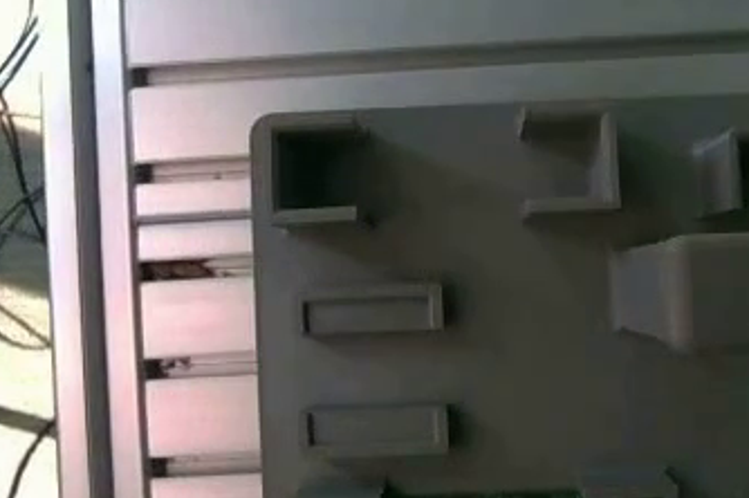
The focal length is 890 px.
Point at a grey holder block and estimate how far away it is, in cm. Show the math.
Position in the image: (694, 290)
Edge pixels: (696, 236), (702, 351)
Size in the image = √((702 − 696)² + (351 − 236)²) = 115 px
Actual size ≈ 2.8 cm
Distance from the camera = focal length × actual size / size in the image = 890 × 2.8 / 115 = 21.7 cm
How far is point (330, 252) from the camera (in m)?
0.35
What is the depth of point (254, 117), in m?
0.36
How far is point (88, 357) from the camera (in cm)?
35.9
